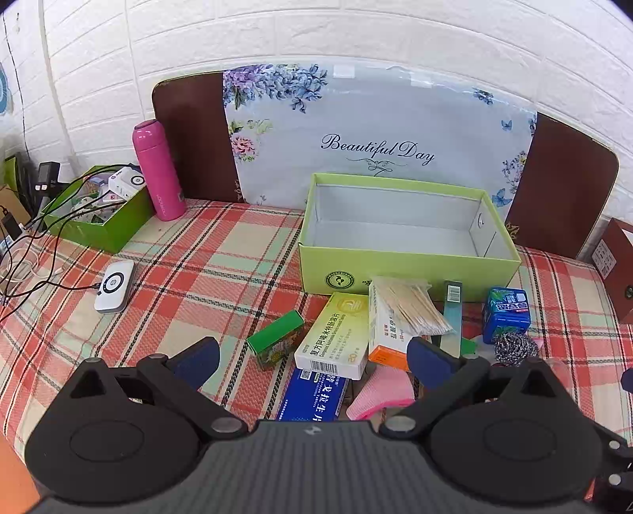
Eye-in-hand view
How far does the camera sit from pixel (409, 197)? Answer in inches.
The camera is 17.1 inches from pixel (409, 197).
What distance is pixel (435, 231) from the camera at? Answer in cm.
46.6 centimetres from the camera.
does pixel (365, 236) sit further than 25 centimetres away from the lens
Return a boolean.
True
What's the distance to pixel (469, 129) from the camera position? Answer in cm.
Pixel (469, 129) sits about 34.6 centimetres away.
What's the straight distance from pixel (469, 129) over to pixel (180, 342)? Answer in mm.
Straight line: 493 millimetres.
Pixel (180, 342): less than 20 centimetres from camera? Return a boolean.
False
